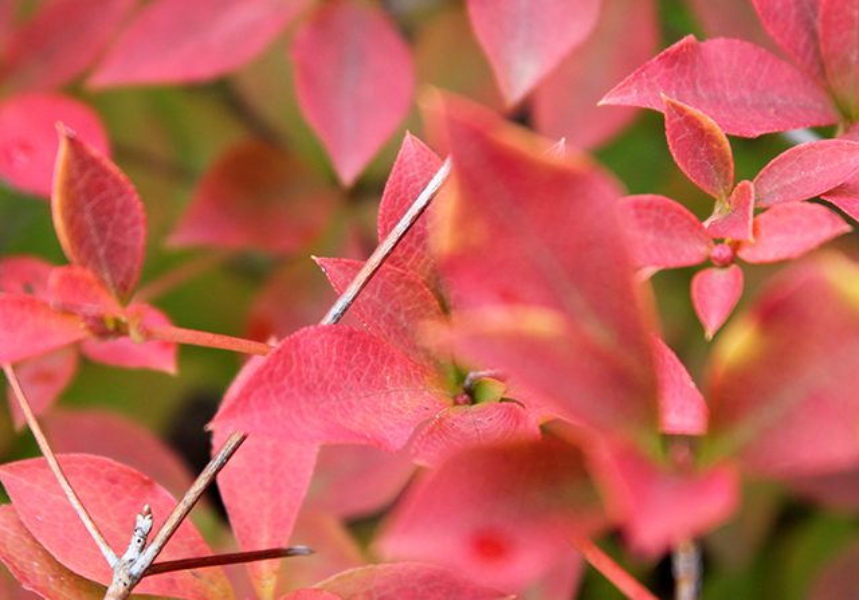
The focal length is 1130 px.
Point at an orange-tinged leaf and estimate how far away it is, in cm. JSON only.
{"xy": [544, 275], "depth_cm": 12.8}
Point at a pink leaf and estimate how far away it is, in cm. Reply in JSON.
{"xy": [334, 392], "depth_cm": 15.1}
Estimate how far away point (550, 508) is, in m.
0.13
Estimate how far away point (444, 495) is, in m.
0.12
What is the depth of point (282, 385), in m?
0.14
